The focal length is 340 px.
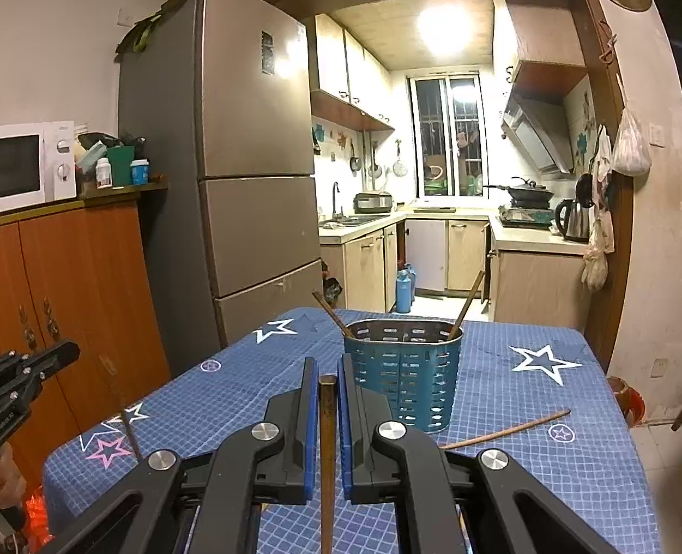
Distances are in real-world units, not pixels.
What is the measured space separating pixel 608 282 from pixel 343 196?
7.675ft

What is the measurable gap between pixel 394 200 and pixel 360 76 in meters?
1.429

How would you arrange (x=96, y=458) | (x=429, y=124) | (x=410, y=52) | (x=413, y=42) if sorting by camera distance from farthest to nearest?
(x=429, y=124) → (x=410, y=52) → (x=413, y=42) → (x=96, y=458)

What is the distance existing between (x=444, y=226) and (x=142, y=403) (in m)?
2.821

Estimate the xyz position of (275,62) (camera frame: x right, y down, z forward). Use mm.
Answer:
(-228, -773, 1014)

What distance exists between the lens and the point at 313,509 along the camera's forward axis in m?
0.298

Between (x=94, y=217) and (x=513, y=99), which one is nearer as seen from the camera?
(x=94, y=217)

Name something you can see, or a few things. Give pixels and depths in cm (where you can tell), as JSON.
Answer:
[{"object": "holder", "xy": [402, 374], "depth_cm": 39.8}, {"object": "upright chopstick", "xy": [325, 483]}]

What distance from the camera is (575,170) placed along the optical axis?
1.598m

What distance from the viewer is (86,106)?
0.914 meters

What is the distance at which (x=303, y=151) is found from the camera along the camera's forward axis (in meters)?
1.235

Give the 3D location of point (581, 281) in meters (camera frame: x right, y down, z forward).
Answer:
(1.080, 0.018, 1.219)

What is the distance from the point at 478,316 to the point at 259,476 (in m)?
2.743

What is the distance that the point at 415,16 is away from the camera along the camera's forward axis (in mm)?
1867

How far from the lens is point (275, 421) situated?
0.087 metres

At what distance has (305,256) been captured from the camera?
1299mm

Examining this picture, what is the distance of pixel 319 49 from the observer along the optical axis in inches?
68.33

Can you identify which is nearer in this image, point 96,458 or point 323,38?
point 96,458
